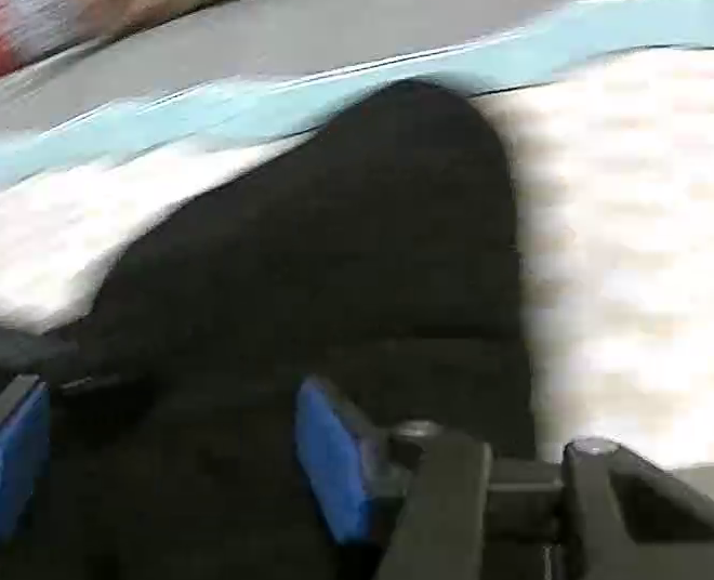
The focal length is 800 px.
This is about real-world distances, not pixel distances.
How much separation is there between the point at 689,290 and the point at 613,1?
286 millimetres

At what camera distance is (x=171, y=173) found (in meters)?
0.511

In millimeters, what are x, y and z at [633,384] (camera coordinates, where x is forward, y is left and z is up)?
(264, -96, -33)

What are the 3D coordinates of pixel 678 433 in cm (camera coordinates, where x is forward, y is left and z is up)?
(24.2, -10.5, -4.7)

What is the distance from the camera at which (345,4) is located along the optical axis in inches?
25.75

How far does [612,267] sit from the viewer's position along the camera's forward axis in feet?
1.023

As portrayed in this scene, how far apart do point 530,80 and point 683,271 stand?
0.658ft

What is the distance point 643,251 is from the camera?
31.2 cm

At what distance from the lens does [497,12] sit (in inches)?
21.63

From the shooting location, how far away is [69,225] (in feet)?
1.622

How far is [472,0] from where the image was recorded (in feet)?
1.909

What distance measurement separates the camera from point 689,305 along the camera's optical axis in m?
0.281

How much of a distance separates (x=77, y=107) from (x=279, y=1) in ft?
0.700

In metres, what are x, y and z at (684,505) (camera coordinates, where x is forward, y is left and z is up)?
(0.083, -0.037, -0.024)

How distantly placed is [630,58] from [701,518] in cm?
40.4

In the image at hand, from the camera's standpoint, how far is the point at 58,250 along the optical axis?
1.553 ft
